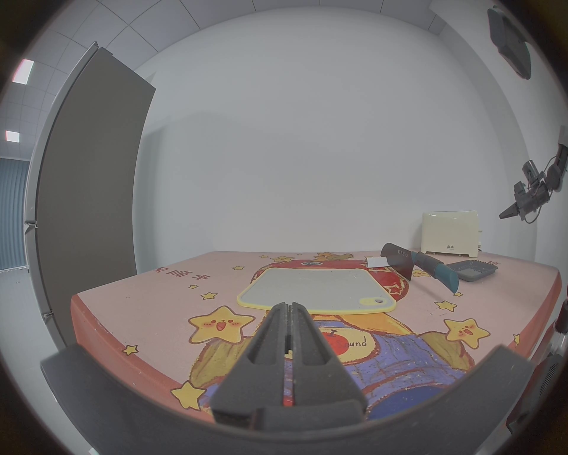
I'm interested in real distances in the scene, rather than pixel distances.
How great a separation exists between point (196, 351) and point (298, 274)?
10.55 inches

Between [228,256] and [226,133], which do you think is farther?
[226,133]

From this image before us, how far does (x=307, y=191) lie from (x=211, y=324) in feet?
1.83

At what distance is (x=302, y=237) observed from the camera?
2.032 feet

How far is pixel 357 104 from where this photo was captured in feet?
1.91

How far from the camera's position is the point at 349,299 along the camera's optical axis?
0.22 m

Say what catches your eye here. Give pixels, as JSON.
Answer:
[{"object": "dark panel", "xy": [88, 195]}]

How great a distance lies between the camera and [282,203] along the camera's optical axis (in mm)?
627

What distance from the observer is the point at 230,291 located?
26.4cm

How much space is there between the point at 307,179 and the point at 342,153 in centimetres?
19.7

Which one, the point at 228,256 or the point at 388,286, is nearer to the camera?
the point at 388,286

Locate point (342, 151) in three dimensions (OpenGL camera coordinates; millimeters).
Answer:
(248, 328, -601)

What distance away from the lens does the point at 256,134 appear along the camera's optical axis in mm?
637

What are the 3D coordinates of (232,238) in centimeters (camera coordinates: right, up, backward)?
(-22.9, -5.0, -64.9)

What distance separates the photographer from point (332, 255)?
55.4 cm

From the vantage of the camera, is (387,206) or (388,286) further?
(387,206)

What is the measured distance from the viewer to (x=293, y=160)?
622 mm

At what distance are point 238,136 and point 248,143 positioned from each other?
6.9 centimetres
